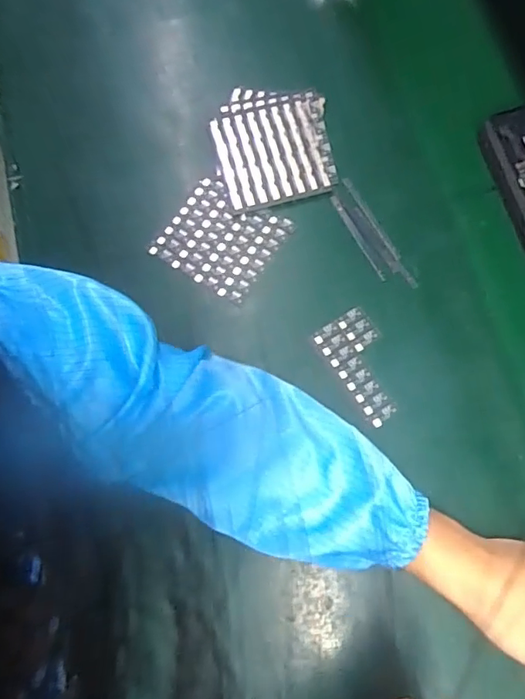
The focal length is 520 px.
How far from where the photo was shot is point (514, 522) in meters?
0.39

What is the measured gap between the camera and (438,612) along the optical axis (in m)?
0.39

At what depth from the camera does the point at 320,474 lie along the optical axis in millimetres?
355

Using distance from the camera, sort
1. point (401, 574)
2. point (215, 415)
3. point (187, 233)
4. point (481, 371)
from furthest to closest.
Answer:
point (187, 233) > point (481, 371) > point (401, 574) > point (215, 415)

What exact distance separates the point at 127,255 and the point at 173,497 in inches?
9.02

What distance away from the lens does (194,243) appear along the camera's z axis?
481 mm

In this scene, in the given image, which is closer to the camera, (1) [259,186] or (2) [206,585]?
(2) [206,585]

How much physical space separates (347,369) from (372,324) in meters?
0.05

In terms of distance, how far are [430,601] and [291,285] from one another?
0.900 feet

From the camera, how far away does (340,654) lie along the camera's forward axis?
0.38 m

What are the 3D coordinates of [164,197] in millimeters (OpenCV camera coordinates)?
(-95, -146, 505)

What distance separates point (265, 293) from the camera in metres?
0.47

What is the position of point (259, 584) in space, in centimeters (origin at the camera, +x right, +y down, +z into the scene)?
(-0.2, 17.8, 39.8)

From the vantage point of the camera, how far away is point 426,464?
0.41m

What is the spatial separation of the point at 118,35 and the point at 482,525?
672mm

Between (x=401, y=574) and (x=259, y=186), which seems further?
(x=259, y=186)

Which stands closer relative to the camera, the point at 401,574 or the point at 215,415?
the point at 215,415

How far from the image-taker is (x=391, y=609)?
0.39 meters

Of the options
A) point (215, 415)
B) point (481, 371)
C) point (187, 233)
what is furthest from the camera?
point (187, 233)

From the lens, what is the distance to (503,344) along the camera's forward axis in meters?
0.45

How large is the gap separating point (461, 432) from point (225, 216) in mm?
281

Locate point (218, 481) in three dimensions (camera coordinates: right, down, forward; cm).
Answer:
(-3.0, 9.0, 35.8)

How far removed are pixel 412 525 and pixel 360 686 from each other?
5.08 inches
